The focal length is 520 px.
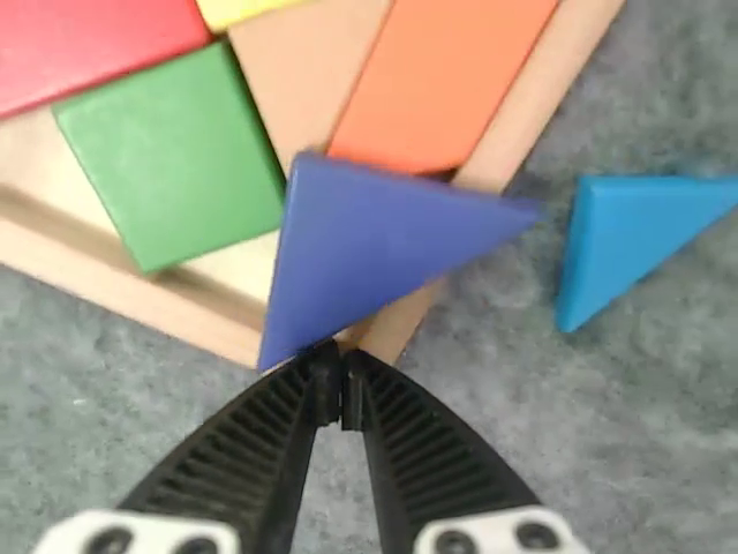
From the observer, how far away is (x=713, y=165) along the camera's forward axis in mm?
111

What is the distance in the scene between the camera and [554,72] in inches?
3.85

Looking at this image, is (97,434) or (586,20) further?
(97,434)

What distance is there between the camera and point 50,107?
4.17 inches

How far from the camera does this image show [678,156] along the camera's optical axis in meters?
0.111

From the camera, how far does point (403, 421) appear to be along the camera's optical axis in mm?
101

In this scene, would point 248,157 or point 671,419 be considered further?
point 671,419

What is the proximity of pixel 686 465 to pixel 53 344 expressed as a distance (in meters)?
0.169

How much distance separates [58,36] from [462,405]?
11.8 centimetres

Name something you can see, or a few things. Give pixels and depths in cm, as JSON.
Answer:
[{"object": "tray", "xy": [128, 294], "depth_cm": 11.6}, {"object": "dark blue triangle", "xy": [369, 242], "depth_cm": 10.1}]

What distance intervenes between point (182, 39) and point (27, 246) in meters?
0.058

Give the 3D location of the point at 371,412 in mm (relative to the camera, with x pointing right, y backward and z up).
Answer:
(-2, -103, -27)

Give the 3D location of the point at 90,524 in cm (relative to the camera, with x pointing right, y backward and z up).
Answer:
(-4.0, -7.3, -3.4)

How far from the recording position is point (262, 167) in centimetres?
10.3

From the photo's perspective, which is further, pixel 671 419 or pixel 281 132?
pixel 671 419

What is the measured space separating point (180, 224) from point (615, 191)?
9.0 cm

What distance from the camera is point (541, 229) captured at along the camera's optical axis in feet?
0.385

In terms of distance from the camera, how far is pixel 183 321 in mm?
118
